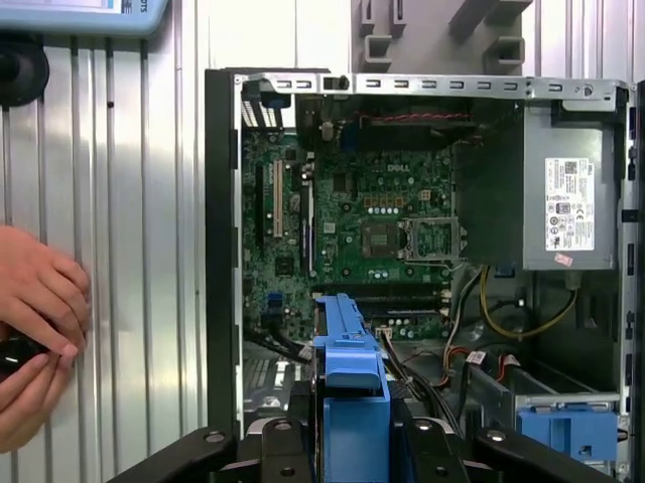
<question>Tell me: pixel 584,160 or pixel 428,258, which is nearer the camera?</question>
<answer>pixel 584,160</answer>
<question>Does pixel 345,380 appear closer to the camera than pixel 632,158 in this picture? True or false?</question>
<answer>true</answer>
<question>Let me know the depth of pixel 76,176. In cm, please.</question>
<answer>46.9 cm</answer>
